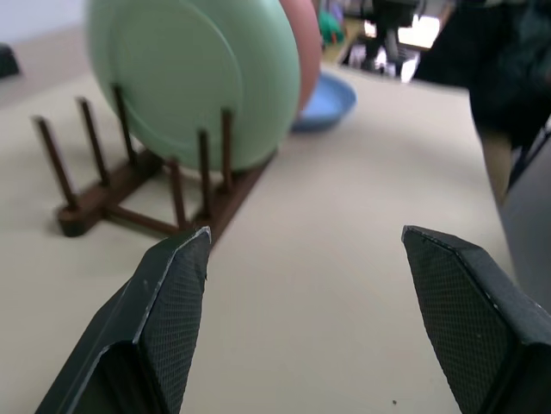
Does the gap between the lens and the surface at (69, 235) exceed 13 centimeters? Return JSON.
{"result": true}
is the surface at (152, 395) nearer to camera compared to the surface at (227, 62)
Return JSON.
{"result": true}
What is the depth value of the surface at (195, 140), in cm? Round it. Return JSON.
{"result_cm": 30}
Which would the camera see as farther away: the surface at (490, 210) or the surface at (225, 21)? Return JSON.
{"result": "surface at (490, 210)"}
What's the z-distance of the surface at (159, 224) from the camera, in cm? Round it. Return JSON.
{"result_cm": 28}
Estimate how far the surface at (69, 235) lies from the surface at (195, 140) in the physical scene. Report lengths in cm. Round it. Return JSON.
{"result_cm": 13}
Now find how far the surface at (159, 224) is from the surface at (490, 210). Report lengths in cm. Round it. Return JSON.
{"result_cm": 34}
